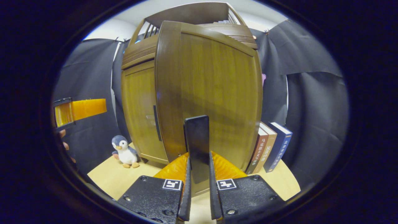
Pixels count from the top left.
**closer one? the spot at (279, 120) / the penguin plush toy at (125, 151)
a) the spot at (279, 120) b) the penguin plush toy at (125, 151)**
b

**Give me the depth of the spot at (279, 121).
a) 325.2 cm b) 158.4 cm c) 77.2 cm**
c

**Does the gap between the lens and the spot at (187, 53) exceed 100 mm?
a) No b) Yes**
b

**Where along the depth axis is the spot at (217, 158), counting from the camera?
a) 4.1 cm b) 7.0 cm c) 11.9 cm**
c

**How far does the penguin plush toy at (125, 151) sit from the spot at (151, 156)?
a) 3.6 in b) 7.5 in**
b

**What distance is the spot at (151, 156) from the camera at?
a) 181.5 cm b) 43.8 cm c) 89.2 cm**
b

